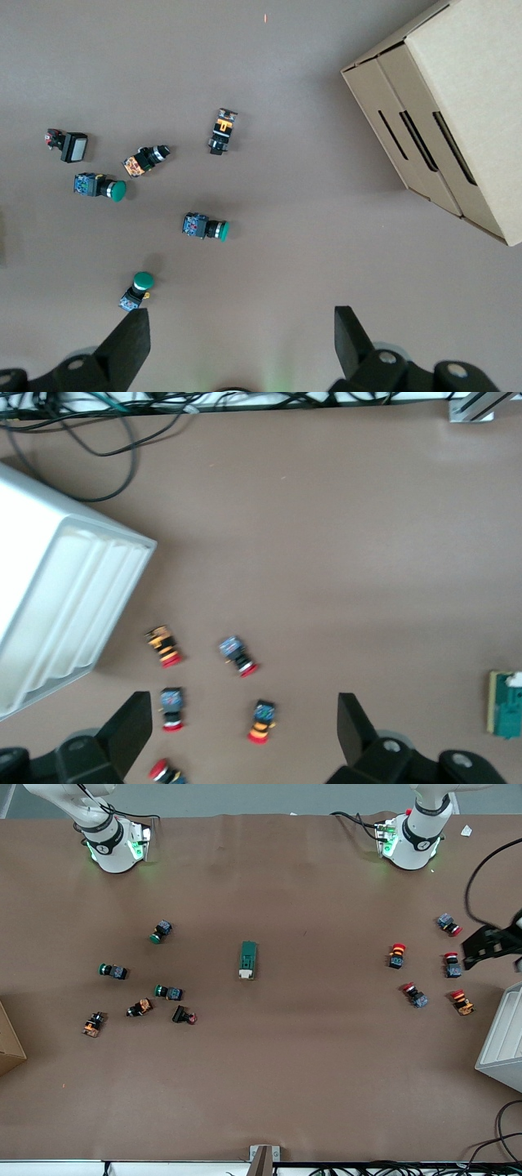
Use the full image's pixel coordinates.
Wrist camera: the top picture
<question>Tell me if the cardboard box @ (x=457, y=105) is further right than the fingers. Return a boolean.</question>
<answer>True</answer>
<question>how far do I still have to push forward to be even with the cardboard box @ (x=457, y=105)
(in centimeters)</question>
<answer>14.1 centimetres or so.</answer>
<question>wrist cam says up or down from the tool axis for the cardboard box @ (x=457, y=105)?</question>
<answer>Up, as the camera sees it.</answer>
